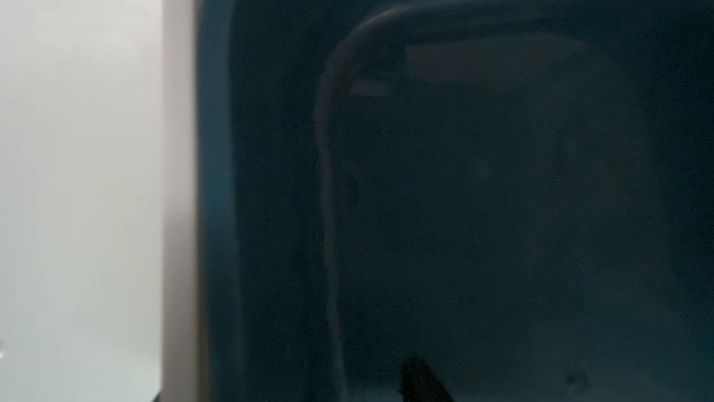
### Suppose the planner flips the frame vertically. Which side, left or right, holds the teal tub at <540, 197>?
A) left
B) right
B) right

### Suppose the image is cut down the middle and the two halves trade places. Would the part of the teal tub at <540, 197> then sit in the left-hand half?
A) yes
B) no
A) yes

